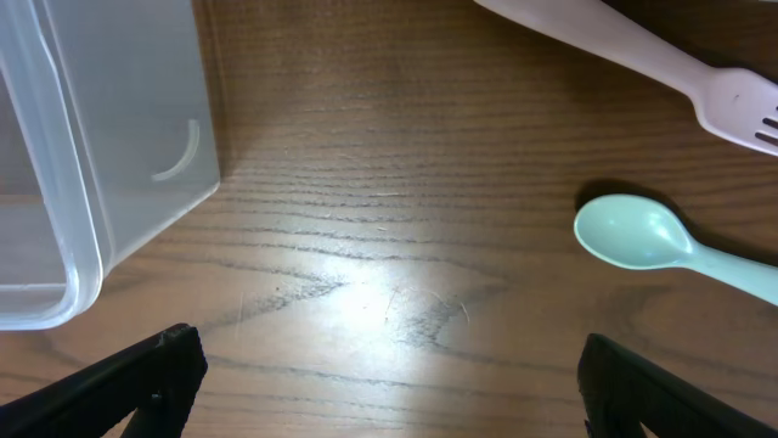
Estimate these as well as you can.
> Which edge of the mint spoon seen at (638, 235), left or right as the camera sees it, should a person grab to hold it at the end farthest from the gripper?
right
> In a y-up frame laid over the photo, is the y component of the offset vector from the mint spoon seen at (638, 235) toward the pink fork seen at (657, 55) positive or negative?
positive
